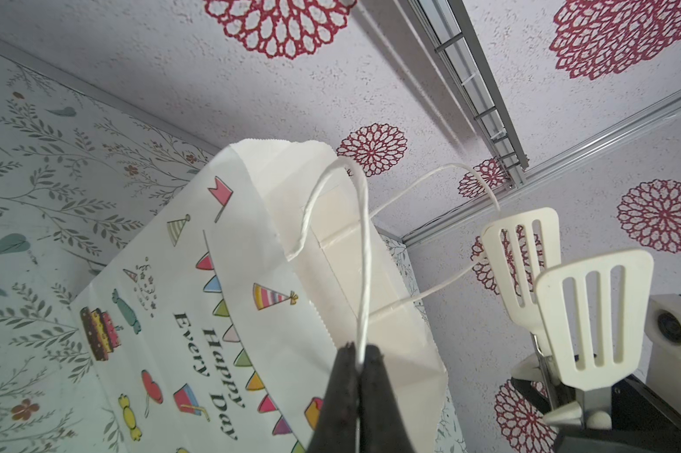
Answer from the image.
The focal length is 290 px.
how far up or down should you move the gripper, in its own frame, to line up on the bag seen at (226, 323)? Down 5.7 centimeters.
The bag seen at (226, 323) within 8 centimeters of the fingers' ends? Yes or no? No.
